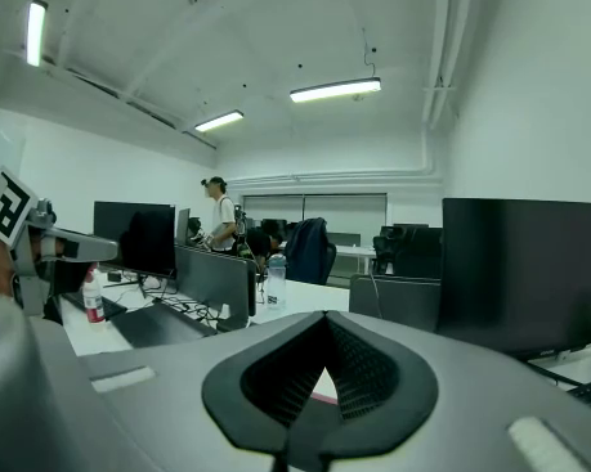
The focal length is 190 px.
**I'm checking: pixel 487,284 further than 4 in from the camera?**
yes

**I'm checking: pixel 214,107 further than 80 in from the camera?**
yes

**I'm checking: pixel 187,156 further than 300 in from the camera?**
no

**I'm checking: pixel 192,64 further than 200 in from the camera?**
no

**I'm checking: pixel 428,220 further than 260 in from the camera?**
no

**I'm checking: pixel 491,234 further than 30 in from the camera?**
no

